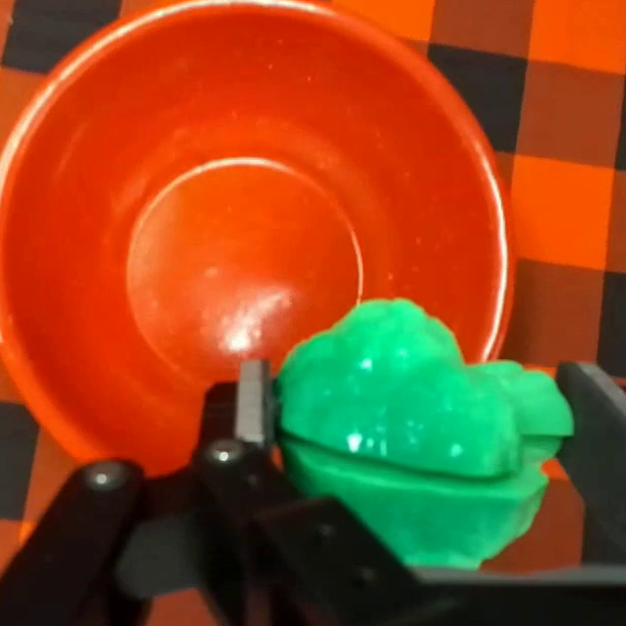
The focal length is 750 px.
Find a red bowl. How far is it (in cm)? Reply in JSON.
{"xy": [243, 179], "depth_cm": 28.3}
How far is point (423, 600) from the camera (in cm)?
8.5
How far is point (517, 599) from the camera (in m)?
0.094
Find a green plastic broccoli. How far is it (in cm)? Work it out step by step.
Location: (423, 434)
Edge pixels: (283, 365), (539, 502)
Size in the image = √((539 - 283)² + (502 - 365)²) = 290 px
True size ≈ 5.5 cm
Depth = focal length · true size / size in the image = 750 · 5.5 / 290 = 14.2 cm
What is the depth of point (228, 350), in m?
0.275
